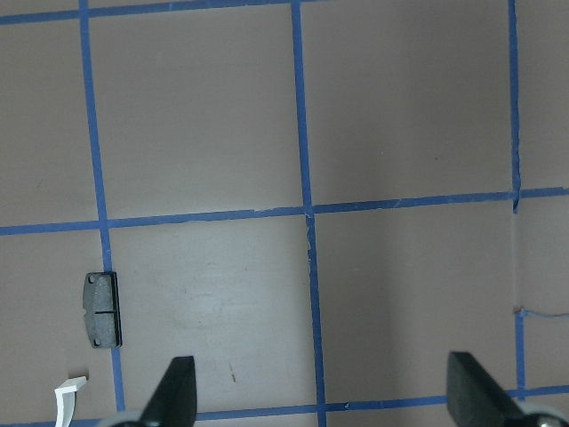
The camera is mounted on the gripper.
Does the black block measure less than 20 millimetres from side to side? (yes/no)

No

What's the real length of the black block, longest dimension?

It measures roughly 88 millimetres.

